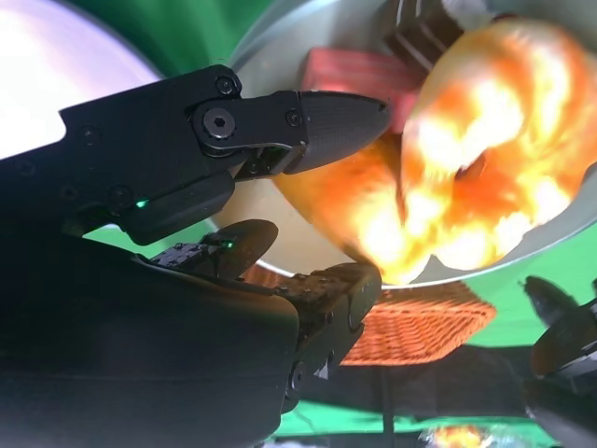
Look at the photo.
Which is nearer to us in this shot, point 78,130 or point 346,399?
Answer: point 78,130
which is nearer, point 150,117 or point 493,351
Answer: point 150,117
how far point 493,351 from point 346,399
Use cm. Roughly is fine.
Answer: about 39 cm
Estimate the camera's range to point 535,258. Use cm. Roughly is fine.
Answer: about 40 cm
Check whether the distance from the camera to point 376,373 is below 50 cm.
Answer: no
